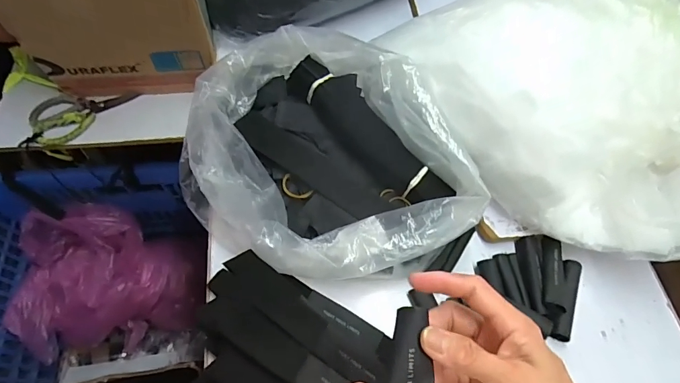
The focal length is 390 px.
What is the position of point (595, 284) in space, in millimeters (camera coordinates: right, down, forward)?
(344, 126, 531)

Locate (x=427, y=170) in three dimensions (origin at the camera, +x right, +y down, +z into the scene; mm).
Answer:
(117, -28, 530)

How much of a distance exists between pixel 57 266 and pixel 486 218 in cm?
104.0

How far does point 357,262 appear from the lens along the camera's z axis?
1.542 feet

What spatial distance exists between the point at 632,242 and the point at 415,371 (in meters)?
0.372

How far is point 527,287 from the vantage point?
50.8cm

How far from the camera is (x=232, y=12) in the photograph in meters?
0.676

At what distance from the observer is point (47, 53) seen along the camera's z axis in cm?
64.0

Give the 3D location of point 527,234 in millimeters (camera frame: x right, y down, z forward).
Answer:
(258, 59, 541)

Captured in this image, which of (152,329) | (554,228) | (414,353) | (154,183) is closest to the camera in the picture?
(414,353)

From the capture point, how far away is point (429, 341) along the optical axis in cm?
25.0

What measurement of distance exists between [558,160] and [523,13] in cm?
18.1

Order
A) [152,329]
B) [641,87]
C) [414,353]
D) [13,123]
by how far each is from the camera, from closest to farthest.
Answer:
1. [414,353]
2. [641,87]
3. [13,123]
4. [152,329]

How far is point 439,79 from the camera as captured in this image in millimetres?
523

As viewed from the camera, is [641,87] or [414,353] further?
[641,87]

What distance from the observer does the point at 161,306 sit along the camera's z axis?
101.5 centimetres

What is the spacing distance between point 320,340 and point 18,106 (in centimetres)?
72.5

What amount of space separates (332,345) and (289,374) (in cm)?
5.8

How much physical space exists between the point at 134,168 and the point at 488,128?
80.9 cm

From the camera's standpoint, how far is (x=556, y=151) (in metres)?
0.451

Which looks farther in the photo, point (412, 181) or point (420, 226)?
point (412, 181)

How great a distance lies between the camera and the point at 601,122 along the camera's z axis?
44.2 cm
